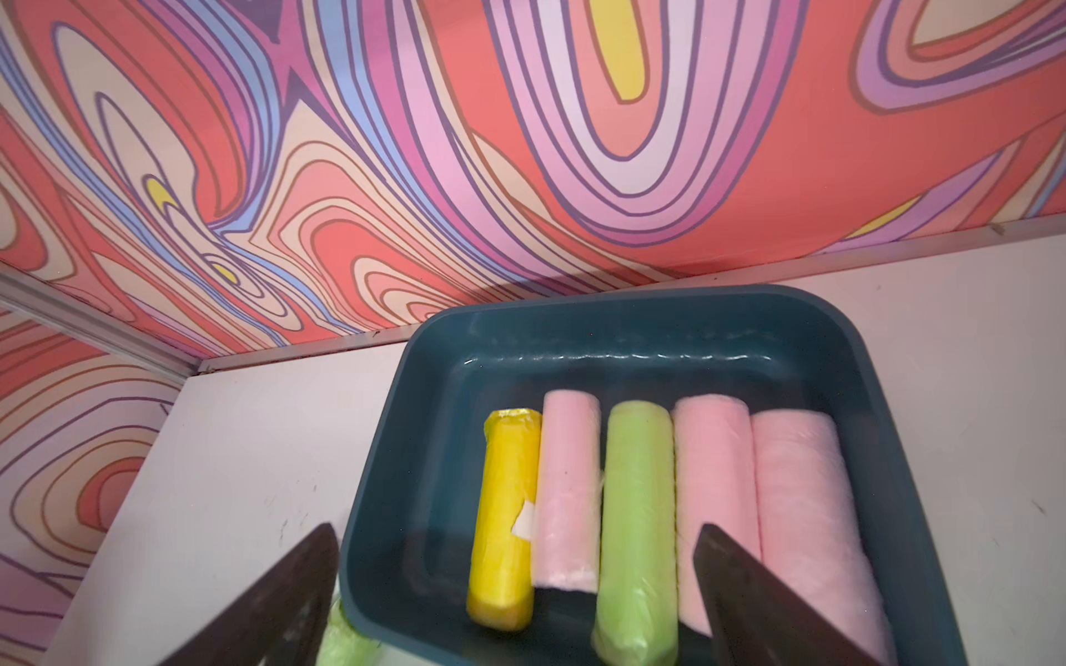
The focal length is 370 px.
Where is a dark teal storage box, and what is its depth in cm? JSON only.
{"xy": [768, 345], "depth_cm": 30.1}
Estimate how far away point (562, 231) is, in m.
0.380
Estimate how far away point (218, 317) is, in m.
0.540
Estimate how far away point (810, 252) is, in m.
0.365
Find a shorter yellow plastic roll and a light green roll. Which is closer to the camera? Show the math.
Shorter yellow plastic roll: pixel (501, 576), depth ≈ 26.9 cm
Light green roll: pixel (634, 634), depth ≈ 22.1 cm
Comparison: 22.1 < 26.9
Answer: light green roll
